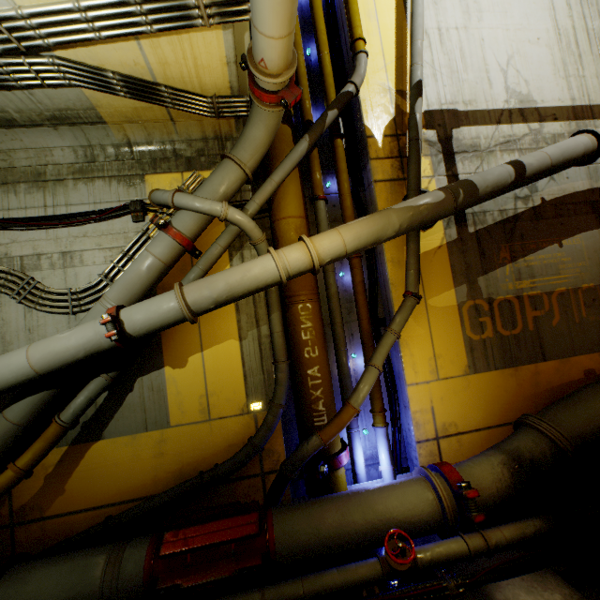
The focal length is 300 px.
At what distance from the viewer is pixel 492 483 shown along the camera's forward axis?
445 cm

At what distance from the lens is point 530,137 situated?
6.55 metres

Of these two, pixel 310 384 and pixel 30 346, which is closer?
pixel 30 346

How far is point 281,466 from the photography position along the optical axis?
15.9ft

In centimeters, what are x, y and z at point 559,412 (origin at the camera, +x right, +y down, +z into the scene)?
(424, 185, 491)

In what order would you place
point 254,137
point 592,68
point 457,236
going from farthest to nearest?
point 592,68, point 457,236, point 254,137

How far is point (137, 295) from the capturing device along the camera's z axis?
15.1 ft

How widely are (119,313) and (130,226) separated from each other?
2.02 m

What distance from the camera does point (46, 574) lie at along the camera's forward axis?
12.4 ft

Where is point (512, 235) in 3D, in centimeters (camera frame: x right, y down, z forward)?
(444, -134, 627)

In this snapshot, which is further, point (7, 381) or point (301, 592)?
point (7, 381)

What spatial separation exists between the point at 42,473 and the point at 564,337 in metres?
9.91

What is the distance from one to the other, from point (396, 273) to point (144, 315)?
4.44 m

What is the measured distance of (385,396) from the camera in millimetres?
6082

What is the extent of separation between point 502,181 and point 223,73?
15.4 feet

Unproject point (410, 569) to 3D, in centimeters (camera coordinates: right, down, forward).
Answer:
(137, 336, 374)

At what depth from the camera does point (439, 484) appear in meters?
4.39

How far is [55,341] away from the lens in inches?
155

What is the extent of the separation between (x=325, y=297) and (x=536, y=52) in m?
7.39

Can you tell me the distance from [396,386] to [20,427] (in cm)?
618

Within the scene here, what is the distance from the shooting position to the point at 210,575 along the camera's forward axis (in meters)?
3.71

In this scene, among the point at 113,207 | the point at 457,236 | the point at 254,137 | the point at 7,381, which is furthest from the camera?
the point at 457,236

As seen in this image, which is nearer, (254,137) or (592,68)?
(254,137)
